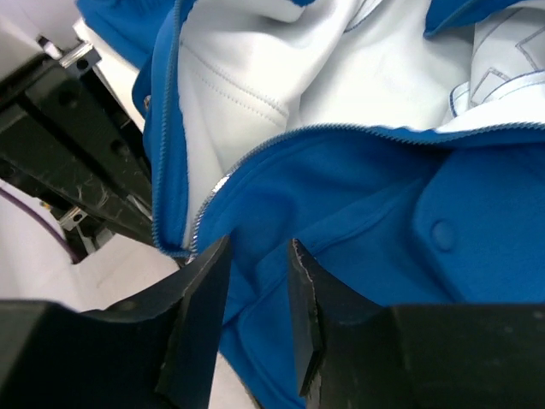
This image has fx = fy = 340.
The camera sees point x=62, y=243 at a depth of 0.423 m.
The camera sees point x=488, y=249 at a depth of 0.166 m.
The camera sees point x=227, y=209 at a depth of 0.191 m.
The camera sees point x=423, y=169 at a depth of 0.189 m.
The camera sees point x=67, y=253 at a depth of 0.423 m.
